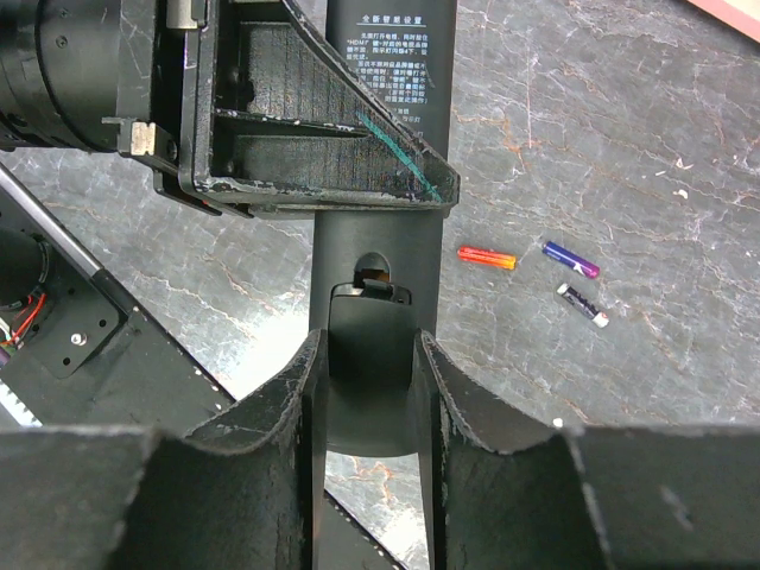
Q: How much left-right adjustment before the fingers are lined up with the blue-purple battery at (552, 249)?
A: Looks like 136mm right.
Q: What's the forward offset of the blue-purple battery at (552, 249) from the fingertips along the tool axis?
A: Something like 161mm.
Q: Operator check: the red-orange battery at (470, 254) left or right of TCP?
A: Right, judging by the image.
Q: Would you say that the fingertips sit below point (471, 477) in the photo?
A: No.
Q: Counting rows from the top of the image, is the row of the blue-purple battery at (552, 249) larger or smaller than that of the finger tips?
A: The row number is smaller for the blue-purple battery at (552, 249).
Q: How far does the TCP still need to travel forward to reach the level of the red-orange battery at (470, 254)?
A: 162mm.
